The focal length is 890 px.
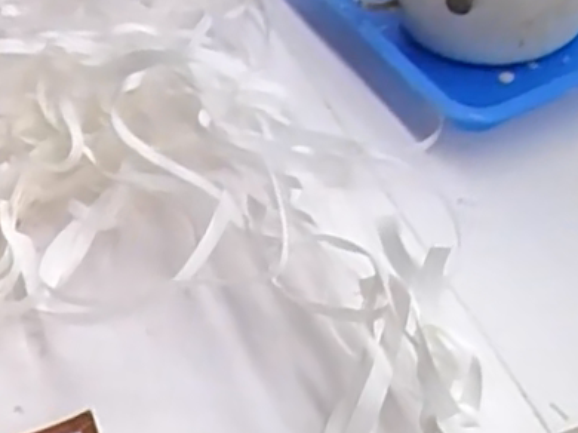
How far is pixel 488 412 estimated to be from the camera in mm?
408

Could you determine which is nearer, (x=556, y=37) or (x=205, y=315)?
(x=205, y=315)

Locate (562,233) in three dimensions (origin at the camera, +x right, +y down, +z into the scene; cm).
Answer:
(16.2, 1.0, 52.1)

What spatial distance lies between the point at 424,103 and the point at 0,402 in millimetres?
301

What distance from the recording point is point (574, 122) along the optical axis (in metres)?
0.532

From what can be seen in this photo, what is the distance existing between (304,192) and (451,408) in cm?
14.9

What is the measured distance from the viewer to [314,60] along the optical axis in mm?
639

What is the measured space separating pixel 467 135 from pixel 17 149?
0.890 ft

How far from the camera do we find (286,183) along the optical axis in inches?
17.84

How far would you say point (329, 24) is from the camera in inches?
25.28

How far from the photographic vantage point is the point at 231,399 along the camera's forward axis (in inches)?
17.43

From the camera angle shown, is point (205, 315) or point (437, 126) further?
point (437, 126)

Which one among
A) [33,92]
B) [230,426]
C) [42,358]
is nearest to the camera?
[230,426]

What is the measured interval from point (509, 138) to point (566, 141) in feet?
0.111

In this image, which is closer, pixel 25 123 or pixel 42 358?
pixel 42 358

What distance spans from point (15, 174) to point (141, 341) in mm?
134

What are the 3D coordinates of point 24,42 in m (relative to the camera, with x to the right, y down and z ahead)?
(-0.155, -0.102, 0.522)

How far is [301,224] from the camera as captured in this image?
1.454 feet

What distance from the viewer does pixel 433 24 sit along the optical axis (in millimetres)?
576

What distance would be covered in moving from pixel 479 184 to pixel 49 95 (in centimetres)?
25.8

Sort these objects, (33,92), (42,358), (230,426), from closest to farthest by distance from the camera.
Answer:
(230,426), (42,358), (33,92)

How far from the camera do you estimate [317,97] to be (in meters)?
0.622

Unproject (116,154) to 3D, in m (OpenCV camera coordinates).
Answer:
(-0.099, -0.035, 0.509)
